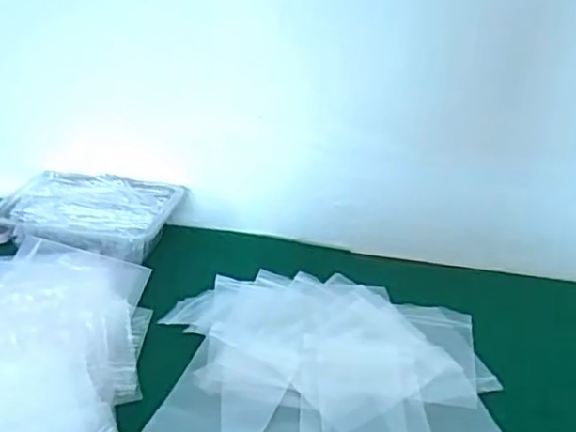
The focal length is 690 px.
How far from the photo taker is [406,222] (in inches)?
31.02

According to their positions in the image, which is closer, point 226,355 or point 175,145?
point 226,355

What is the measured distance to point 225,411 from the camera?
1.714 feet

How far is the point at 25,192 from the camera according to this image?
0.722m

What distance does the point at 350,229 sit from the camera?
783mm

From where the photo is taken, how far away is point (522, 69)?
767 mm

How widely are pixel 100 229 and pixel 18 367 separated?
22.3 centimetres

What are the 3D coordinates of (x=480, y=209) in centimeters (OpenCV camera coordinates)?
(21.4, -0.7, 77.1)

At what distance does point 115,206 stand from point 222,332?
205 mm

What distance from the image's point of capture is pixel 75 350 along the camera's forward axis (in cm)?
49.8

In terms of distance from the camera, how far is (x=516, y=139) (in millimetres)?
768

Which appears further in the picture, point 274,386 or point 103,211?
point 103,211

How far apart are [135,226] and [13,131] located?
1.207 feet

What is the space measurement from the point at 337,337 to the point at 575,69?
39.5cm

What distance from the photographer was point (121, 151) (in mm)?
942

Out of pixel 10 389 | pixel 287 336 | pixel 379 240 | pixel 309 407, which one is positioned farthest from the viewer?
pixel 379 240

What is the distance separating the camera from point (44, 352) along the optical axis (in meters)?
0.487

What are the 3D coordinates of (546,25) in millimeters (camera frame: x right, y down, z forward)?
(281, -207, 758)

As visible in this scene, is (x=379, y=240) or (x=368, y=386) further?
(x=379, y=240)

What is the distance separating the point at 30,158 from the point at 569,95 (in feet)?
2.261

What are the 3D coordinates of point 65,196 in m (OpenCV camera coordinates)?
(-0.233, -0.020, 0.714)

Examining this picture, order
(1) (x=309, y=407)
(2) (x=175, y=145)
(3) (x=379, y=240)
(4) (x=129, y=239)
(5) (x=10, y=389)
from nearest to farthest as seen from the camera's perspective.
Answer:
1. (5) (x=10, y=389)
2. (1) (x=309, y=407)
3. (4) (x=129, y=239)
4. (3) (x=379, y=240)
5. (2) (x=175, y=145)

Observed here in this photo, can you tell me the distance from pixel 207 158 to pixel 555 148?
0.420m
